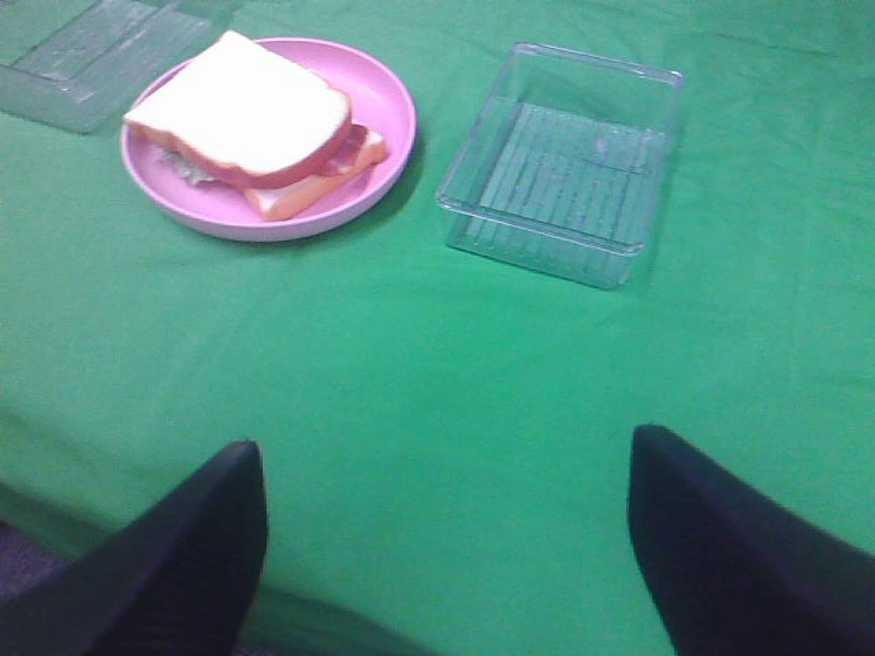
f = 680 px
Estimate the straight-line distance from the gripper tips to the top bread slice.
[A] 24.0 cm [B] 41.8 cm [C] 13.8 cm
B

